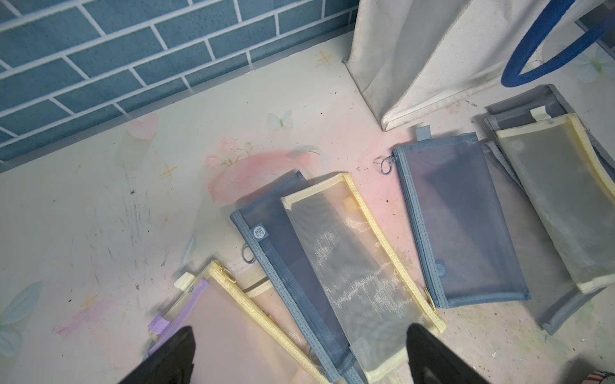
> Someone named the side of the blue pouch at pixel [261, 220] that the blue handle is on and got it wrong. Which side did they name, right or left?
left
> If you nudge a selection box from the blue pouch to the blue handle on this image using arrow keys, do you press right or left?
right
